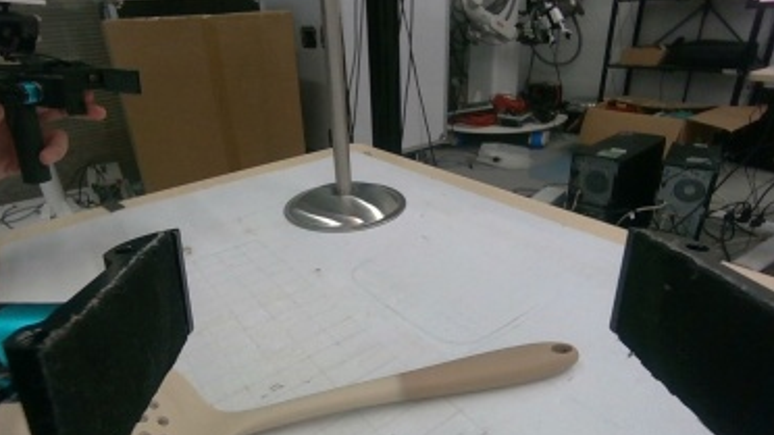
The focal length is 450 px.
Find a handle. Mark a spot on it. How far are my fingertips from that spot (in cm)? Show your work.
Where the fingertips would meet: at (387, 254), depth ≈ 11.2 cm
Handle: at (519, 365), depth ≈ 27.4 cm
Ahead = object depth - fingertip depth = 27.4 - 11.2 = 16.2 cm
Right of the fingertips ≈ 9.3 cm
Down from the fingertips ≈ 7.7 cm
Distance = sqrt(ahead^2 + right^2 + down^2) = sqrt(16.2^2 + 9.3^2 + 7.7^2) = 20.2 cm
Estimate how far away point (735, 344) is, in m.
0.06
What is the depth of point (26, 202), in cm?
227.6
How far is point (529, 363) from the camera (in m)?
0.28
